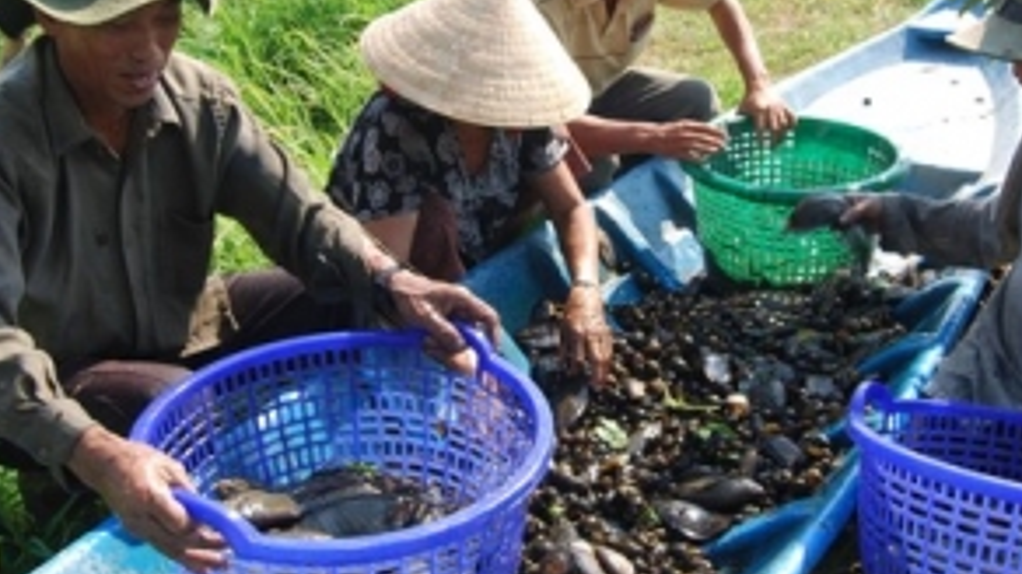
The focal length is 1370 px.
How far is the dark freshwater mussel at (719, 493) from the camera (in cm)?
321.1
